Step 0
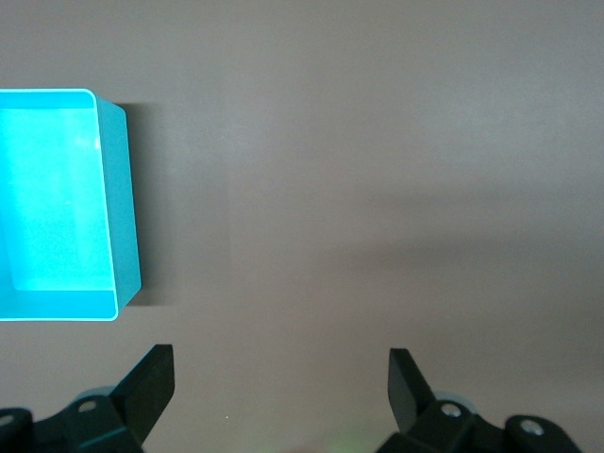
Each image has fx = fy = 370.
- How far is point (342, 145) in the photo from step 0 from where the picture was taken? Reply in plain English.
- I'd estimate 0.578 meters.
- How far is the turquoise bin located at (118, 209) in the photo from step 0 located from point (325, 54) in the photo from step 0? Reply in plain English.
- They're about 0.389 meters apart.
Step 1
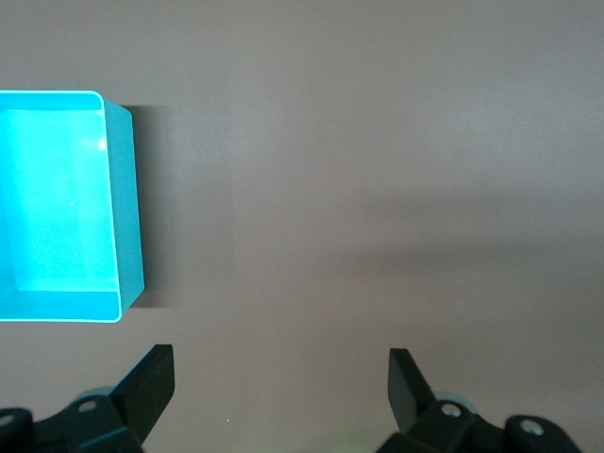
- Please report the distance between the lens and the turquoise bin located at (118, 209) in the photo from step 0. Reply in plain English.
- Somewhere near 0.544 meters.
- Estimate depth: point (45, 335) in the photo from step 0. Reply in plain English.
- Roughly 0.637 meters from the viewpoint.
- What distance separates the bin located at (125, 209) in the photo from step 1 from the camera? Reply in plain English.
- I'd estimate 0.554 meters.
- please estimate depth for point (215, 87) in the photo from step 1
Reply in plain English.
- Roughly 0.564 meters.
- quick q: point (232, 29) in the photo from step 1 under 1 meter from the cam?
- Yes.
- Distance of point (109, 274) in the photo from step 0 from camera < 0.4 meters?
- No.
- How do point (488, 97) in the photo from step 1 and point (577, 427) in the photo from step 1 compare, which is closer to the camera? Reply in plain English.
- Point (488, 97) in the photo from step 1 is nearer.
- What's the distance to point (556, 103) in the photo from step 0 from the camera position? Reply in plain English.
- Looks like 0.566 meters.
